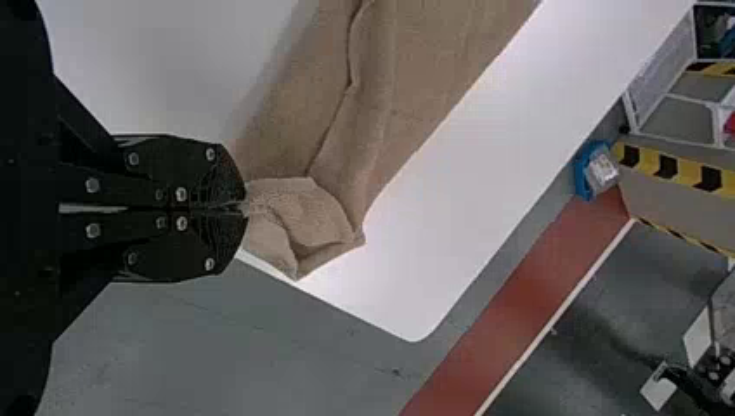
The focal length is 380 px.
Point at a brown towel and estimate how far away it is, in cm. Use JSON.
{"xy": [389, 58], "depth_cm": 35.1}
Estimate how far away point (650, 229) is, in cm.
306.6
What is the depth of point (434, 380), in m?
2.251
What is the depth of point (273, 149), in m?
0.354
